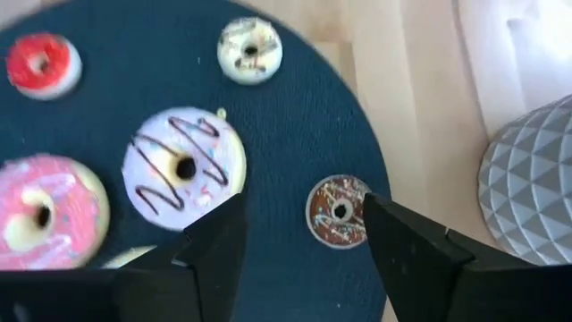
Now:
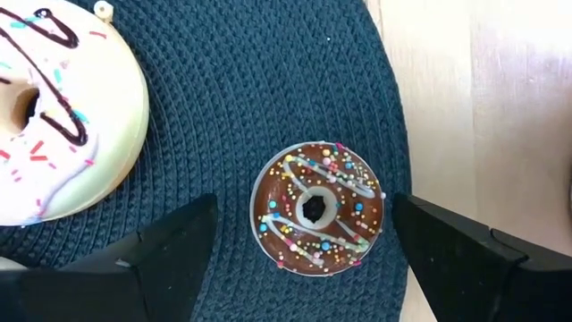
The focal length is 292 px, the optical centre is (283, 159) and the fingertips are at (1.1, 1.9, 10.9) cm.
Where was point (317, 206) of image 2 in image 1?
[341, 209]
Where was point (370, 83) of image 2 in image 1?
[363, 141]
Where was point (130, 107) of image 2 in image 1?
[242, 164]
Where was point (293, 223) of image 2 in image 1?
[331, 218]
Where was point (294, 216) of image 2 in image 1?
[331, 215]
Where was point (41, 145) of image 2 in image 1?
[206, 186]
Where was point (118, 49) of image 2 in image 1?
[233, 135]
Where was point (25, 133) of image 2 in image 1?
[196, 180]
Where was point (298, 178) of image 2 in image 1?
[332, 195]
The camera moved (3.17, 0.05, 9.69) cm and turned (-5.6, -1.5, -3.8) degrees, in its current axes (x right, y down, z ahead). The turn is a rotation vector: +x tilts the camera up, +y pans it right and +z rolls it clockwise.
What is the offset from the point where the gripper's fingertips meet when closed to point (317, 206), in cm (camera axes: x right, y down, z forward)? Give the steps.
Same point in image 1: (341, 209)
Lens distortion: small
With the camera's turn undone = (341, 209) rotated by (5.6, 1.5, 3.8) degrees = (346, 184)
Shift in x = 346 − 317 = 29 px
Pixels from centre = 346 − 283 = 63 px
Depth = (focal length × move right − pixels from centre × move ahead) ÷ shift = (292 × 3.17 − 63 × 9.69) ÷ 29 = (925.64 − 610.47) ÷ 29 = 315.17 ÷ 29 = 10.9 cm
Right of the camera = (x − centre x) × depth ÷ focal length = (317 − 283) × 10.9 ÷ 292 = 1.3 cm
Down from the camera = (y − centre y) × depth ÷ focal length = (206 − 159) × 10.9 ÷ 292 = 1.8 cm
Offset = (right, down, depth) − fingertips = (1.3, 1.8, 10.9) − (1.1, 1.9, 10.9) = (0.2, -0.1, 0.0) cm
Between the fingers? yes
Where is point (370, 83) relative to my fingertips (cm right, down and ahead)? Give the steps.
Same point in image 1: (363, 141)
Lens distortion: small
With the camera's turn undone = (363, 141) rotated by (5.6, 1.5, 3.8) degrees = (374, 118)
Shift in y = 118 − 83 = 35 px
Pixels from centre = 118 − 159 = -41 px
Depth = (focal length × move down − pixels from centre × move ahead) ÷ shift = (292 × 0.05 − (-41) × 9.69) ÷ 35 = (14.6 − (-397.29)) ÷ 35 = 411.89 ÷ 35 = 11.8 cm
Right of the camera = (x − centre x) × depth ÷ focal length = (370 − 283) × 11.8 ÷ 292 = 3.5 cm
Down from the camera = (y − centre y) × depth ÷ focal length = (83 − 159) × 11.8 ÷ 292 = -3.1 cm
Offset = (right, down, depth) − fingertips = (3.5, -3.1, 11.8) − (1.1, 1.9, 10.9) = (2.4, -5.0, 0.9) cm
Between the fingers? no
